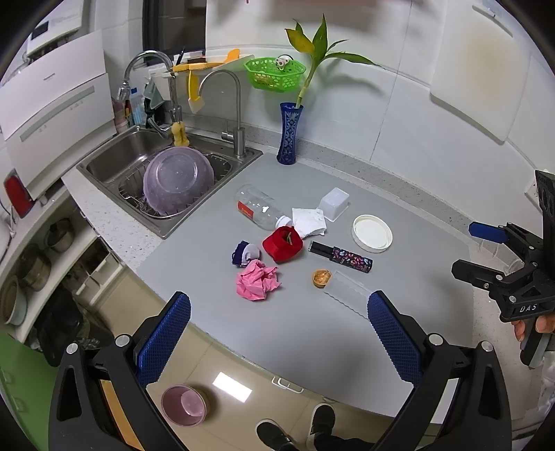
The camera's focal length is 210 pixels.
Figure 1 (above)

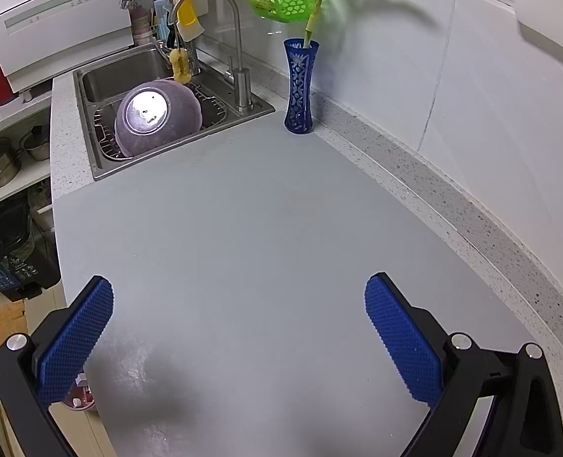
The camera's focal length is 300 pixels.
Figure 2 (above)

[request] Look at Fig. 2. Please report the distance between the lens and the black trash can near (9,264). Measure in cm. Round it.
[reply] 92 centimetres
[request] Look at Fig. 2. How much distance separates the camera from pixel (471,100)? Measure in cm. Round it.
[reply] 32 centimetres
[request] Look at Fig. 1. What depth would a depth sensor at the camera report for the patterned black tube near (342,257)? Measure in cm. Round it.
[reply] 38 centimetres
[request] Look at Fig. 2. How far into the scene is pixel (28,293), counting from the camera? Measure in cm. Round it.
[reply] 109 centimetres
